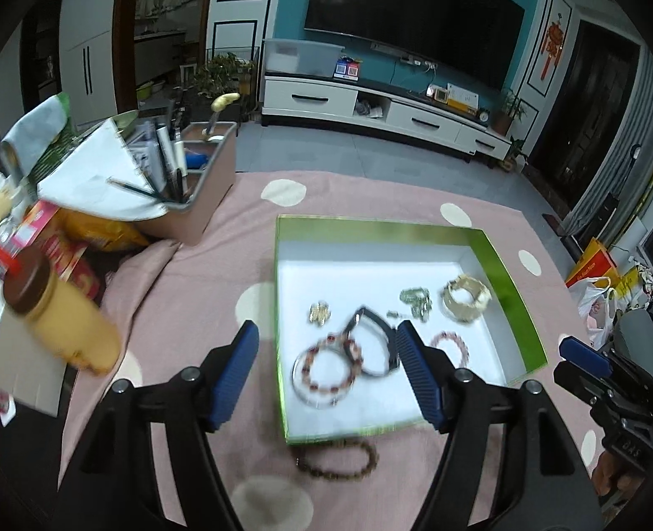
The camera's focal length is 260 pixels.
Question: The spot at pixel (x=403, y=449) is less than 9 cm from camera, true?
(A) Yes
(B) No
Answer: B

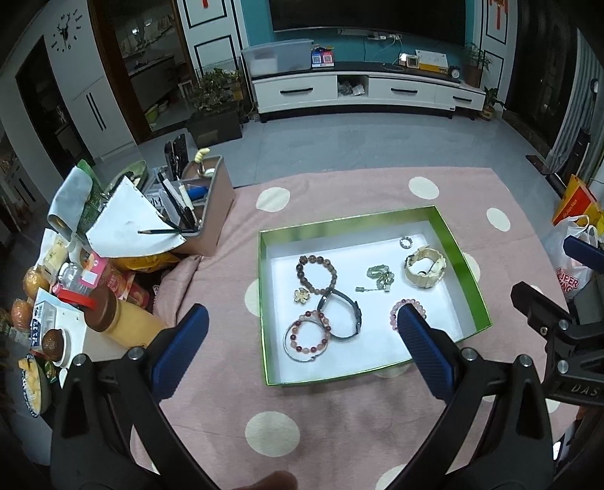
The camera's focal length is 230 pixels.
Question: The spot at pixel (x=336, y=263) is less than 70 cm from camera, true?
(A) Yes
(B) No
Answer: A

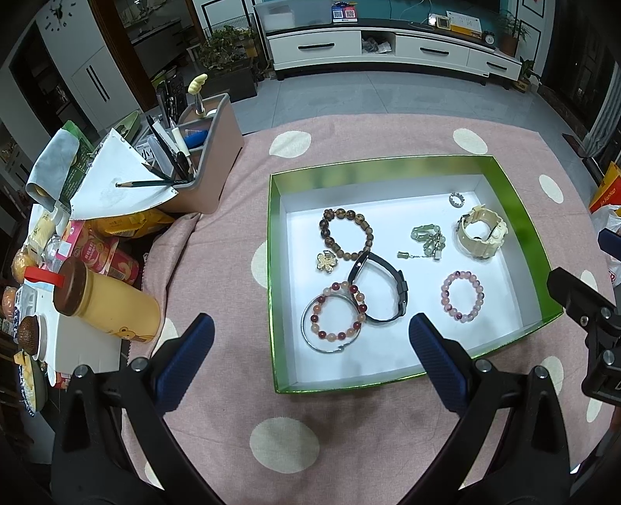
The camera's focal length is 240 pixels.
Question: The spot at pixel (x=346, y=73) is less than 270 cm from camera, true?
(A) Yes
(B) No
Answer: A

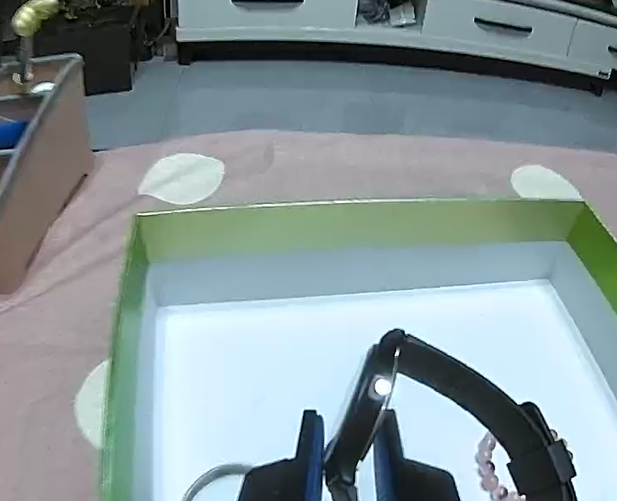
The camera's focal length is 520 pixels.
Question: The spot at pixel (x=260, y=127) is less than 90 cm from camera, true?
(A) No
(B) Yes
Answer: A

